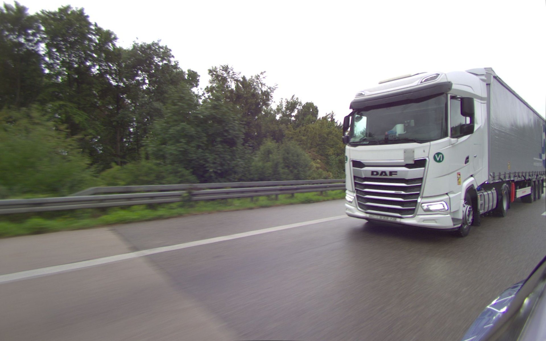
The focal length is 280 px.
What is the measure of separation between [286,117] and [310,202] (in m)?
43.9

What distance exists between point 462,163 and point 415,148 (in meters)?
1.03

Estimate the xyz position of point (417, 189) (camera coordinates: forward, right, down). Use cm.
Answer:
(581, 304, 44)

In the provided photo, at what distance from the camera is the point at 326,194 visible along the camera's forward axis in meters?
13.9

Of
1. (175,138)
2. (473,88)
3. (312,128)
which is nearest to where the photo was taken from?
(473,88)

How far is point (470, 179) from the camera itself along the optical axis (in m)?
6.20

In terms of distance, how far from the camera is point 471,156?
6.29 meters

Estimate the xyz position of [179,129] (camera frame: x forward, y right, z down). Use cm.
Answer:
(1340, -428, -173)

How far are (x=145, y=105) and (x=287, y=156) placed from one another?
18.5m

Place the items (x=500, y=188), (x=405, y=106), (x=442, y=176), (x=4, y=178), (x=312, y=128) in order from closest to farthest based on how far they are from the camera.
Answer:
(x=442, y=176)
(x=405, y=106)
(x=500, y=188)
(x=4, y=178)
(x=312, y=128)

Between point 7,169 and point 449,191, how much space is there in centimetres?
1336

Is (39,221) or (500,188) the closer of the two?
(39,221)

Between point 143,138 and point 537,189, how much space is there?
61.7ft

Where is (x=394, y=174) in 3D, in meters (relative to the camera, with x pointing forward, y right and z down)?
(6.20, 2.74, 0.16)

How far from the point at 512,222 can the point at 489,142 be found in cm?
234

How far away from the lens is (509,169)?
8.53 metres

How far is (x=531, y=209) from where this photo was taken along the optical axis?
10.0 m

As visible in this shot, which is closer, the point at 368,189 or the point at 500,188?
the point at 368,189

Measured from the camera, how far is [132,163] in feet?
43.9

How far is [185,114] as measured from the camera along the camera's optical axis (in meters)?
14.7

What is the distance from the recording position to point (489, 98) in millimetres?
7449

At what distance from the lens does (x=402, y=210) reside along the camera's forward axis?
619 cm

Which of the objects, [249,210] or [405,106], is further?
[249,210]
